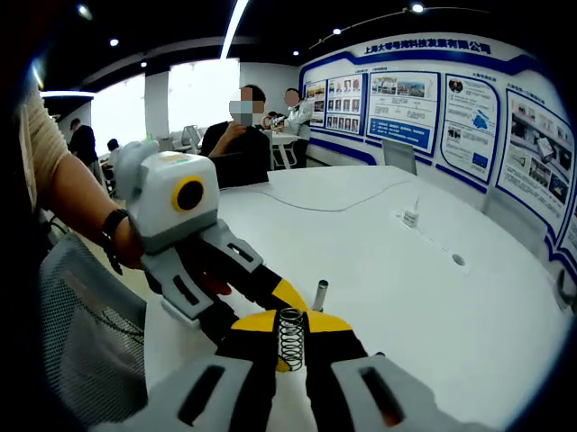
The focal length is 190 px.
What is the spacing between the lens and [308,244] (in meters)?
0.36

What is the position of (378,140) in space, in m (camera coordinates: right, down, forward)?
(1.274, -1.203, 2.427)

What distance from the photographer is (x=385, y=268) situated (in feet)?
0.99

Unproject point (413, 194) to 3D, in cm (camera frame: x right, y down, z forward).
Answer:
(47.2, -10.5, 62.8)

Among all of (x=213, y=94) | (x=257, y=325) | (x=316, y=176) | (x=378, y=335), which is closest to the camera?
(x=257, y=325)

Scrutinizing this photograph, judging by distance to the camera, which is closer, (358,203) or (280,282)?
(280,282)

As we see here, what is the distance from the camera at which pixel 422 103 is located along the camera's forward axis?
1.52m

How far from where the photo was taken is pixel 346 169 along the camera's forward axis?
0.85 metres

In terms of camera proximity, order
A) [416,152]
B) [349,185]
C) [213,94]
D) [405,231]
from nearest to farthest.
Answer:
1. [405,231]
2. [349,185]
3. [416,152]
4. [213,94]

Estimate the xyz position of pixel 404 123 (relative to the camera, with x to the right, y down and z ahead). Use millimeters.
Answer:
(1443, -1266, 1893)

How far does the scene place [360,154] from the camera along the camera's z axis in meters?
2.89

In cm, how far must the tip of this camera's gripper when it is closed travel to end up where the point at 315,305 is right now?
10.8

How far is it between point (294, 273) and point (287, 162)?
2111 mm

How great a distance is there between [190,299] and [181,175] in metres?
0.08

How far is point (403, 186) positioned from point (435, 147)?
1.63 m

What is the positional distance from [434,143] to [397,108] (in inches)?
28.48

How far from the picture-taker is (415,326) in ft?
0.64

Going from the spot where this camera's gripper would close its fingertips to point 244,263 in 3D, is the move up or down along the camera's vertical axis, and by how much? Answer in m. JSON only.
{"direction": "up", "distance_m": 0.028}

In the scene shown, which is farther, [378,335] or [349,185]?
[349,185]

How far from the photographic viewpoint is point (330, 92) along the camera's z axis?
3074 millimetres

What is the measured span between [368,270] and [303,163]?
246.7 cm

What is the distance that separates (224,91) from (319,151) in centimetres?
265.3

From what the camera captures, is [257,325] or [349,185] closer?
[257,325]

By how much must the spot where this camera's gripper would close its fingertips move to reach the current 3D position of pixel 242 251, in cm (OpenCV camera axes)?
(-4.7, -3.6, 3.2)

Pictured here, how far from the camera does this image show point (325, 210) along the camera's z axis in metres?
0.48

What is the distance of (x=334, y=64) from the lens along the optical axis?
8.688 ft

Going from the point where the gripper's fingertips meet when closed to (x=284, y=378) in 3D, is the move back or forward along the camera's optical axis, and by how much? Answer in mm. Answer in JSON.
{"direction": "forward", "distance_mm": 25}
